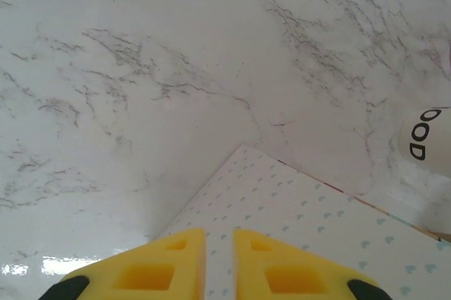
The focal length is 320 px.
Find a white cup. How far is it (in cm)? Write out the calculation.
Pixel: (441, 138)
Opposite edges: (440, 107), (440, 173)
Size in the image = 173 - 107 = 66 px
Actual size: about 6.5 cm
Distance = focal length * actual size / size in the image = 320 * 6.5 / 66 = 31.5 cm
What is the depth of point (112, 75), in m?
0.217
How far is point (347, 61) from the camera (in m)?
0.295
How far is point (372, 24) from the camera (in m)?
0.299
